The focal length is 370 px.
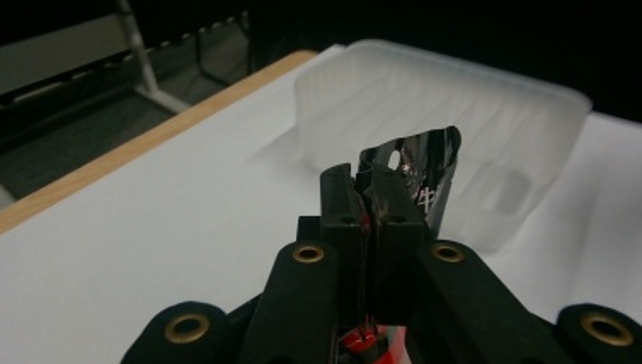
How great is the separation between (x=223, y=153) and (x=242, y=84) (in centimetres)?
20.7

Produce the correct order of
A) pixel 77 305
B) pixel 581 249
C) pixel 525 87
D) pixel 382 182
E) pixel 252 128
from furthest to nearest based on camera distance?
pixel 252 128
pixel 525 87
pixel 581 249
pixel 77 305
pixel 382 182

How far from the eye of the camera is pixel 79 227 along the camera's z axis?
13.25 inches

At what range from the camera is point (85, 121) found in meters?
1.672

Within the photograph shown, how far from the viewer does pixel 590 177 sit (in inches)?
14.76

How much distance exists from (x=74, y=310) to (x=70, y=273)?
0.038m

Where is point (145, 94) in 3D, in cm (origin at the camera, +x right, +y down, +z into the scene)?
(-83.9, -42.0, 176.6)

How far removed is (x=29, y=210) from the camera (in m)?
0.367

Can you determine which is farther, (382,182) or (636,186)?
(636,186)

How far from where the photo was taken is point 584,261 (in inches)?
11.78

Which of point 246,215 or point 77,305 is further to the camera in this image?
point 246,215

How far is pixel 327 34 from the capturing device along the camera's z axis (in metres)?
1.145

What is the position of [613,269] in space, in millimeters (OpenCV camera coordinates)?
(235, 70, 292)

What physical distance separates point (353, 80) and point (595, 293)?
0.972 feet

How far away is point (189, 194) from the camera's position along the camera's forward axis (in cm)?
36.6

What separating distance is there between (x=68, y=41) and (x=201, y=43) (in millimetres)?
923

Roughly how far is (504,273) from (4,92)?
1.858m

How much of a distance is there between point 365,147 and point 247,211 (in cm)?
12.5

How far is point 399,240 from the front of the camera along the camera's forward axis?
7.9cm

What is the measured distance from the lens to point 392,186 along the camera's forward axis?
0.312ft

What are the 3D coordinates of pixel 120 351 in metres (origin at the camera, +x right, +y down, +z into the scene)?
(-0.137, 0.116, 0.251)

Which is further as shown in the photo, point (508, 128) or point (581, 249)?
point (508, 128)

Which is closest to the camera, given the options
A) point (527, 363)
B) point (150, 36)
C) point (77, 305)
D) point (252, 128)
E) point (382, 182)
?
point (527, 363)
